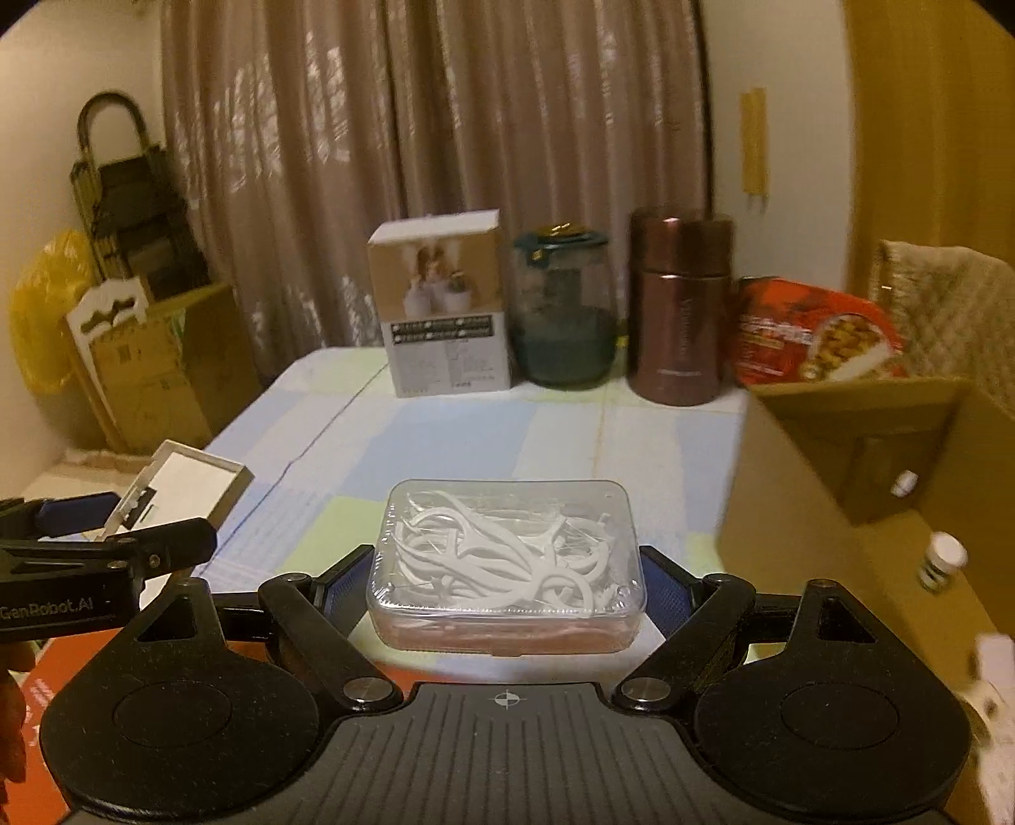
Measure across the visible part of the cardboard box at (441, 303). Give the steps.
True size ≈ 13.2 cm
Edges: (377, 309), (502, 299)
Apparent size = √((502 - 377)² + (309 - 299)²) = 125 px
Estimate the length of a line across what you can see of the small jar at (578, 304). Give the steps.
True size ≈ 11.3 cm
Edges: (510, 304), (616, 304)
Apparent size = 616 - 510 = 106 px
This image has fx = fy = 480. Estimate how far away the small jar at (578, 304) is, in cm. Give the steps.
Distance from the camera = focal length × true size / apparent size = 480 × 11.3 / 106 = 51.2 cm
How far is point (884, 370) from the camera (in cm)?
37.1
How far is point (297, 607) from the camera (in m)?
0.079
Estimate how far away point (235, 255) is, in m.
1.463
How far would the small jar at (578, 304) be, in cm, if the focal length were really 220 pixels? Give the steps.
Distance from the camera = focal length × true size / apparent size = 220 × 11.3 / 106 = 23.5 cm
